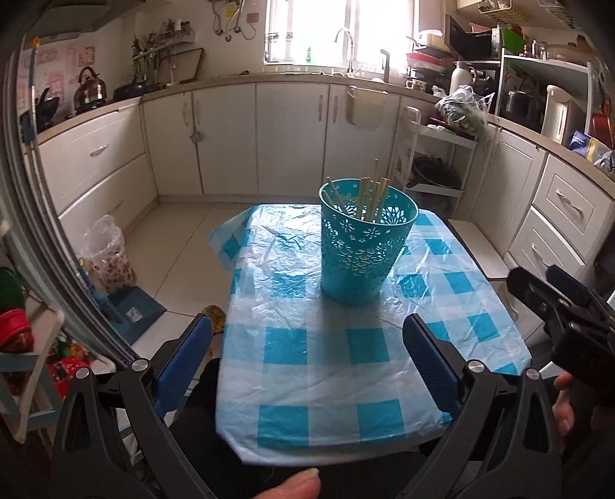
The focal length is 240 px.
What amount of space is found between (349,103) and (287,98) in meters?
0.31

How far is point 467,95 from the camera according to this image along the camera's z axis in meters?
0.73

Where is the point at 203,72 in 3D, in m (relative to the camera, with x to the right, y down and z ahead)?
(-0.766, -1.322, 1.280)

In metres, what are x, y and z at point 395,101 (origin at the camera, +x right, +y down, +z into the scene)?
(0.459, -0.761, 0.983)

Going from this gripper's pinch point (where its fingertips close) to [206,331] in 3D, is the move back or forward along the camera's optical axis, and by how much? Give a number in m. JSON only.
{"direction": "back", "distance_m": 0.026}

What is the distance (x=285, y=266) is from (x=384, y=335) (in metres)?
0.20

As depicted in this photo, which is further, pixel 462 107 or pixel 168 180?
pixel 168 180

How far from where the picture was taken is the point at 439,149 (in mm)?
1074

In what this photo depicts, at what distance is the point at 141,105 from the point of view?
969 mm

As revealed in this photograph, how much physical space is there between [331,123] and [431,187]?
0.59m

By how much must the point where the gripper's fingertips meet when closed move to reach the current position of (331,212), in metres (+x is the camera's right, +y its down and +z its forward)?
(0.029, -0.078, 0.145)

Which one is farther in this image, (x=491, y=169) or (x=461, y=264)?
(x=491, y=169)

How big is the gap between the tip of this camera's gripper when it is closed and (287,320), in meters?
0.21

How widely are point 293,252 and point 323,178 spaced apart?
0.96 metres

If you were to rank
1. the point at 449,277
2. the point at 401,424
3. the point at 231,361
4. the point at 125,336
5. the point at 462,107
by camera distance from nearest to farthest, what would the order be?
1. the point at 401,424
2. the point at 231,361
3. the point at 449,277
4. the point at 125,336
5. the point at 462,107

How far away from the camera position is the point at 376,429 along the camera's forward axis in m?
0.20

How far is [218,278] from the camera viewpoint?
0.96m

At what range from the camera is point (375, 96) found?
2.881 ft

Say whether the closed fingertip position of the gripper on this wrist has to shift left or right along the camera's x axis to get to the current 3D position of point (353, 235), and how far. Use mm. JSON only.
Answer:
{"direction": "right", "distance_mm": 55}

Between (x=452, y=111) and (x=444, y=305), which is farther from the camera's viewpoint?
(x=452, y=111)

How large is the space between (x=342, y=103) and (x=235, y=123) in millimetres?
574

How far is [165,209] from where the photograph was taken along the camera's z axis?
1375 mm

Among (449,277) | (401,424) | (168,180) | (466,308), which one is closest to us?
(401,424)

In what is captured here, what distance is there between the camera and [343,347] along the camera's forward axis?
0.30 meters

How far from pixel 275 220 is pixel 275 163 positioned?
854 millimetres

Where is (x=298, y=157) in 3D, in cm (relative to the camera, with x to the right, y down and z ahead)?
(-4.5, -50.4, 122.9)

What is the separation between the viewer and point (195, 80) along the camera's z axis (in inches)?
49.15
